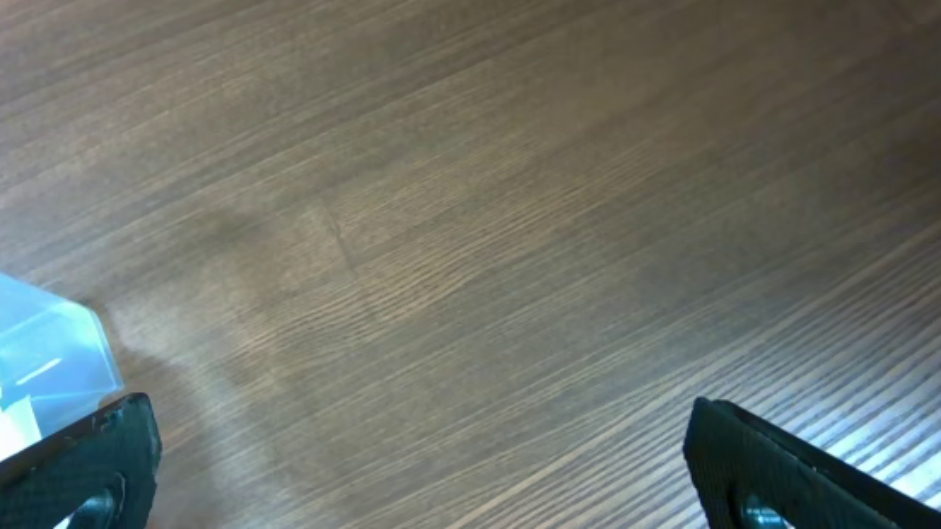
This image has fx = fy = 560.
Query: Horizontal alignment with the container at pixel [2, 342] requires moving which way, left or right?
(a) left (b) right
Result: a
Query: Advance the TCP 2 inches along its approach direction: would it remain short of the container?
(a) Yes (b) No
Result: a
